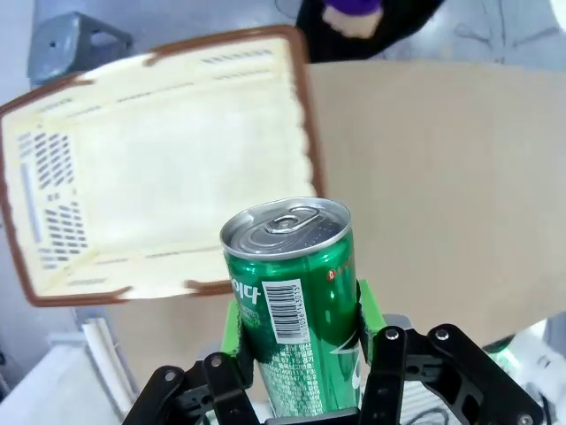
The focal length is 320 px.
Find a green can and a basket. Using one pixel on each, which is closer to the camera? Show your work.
Green can: pixel (287, 247), depth: about 11.0 cm
Basket: pixel (133, 155), depth: about 47.4 cm
Comparison: 11.0 < 47.4
Closer to the camera: green can
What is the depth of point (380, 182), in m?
0.50
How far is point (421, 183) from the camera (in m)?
0.51
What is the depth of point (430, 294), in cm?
55.2
